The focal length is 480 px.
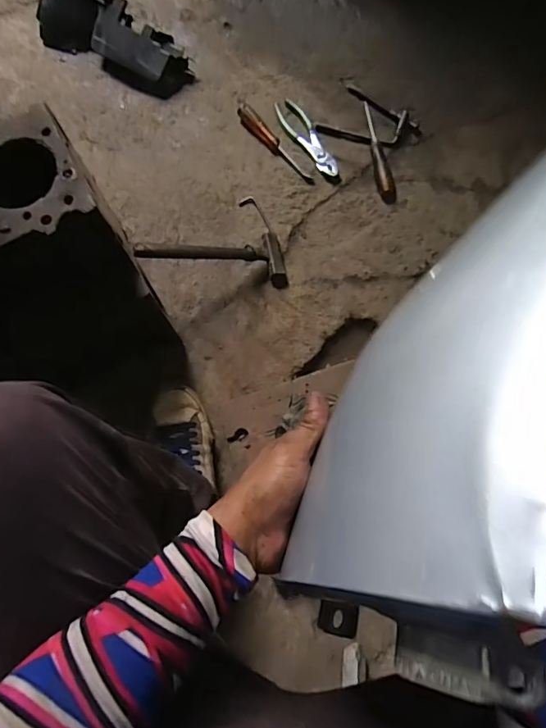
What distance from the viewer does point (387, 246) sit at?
88.0 centimetres

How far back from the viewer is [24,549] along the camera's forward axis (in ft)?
0.982

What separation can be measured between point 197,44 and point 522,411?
1.098 m

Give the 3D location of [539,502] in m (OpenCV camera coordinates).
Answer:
(0.108, 0.056, 0.194)

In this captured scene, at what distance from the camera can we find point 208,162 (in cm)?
92.7

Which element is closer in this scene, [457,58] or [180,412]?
[180,412]

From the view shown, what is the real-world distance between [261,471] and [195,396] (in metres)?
0.443

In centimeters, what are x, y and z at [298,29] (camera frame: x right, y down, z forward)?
(5.5, -72.0, 103.8)

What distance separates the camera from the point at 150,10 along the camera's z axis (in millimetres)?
1043

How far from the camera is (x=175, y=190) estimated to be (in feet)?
2.974

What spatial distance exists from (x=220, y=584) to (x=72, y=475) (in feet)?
0.409

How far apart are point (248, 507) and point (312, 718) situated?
19.7 cm

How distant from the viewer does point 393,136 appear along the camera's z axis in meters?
0.930

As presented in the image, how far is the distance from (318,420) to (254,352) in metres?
0.476

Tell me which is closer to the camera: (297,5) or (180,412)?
(180,412)

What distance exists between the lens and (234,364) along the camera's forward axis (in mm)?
823

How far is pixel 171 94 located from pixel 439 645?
1.053 metres

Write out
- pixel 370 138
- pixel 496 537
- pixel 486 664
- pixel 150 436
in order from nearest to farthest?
pixel 496 537 < pixel 486 664 < pixel 150 436 < pixel 370 138

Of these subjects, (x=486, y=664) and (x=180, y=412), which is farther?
(x=180, y=412)

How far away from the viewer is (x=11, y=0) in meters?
1.057

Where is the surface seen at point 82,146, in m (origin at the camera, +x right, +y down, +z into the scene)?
(-0.373, -0.425, 0.941)

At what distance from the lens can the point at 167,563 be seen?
0.319 meters

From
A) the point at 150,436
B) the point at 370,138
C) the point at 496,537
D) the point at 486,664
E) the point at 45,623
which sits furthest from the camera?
the point at 370,138
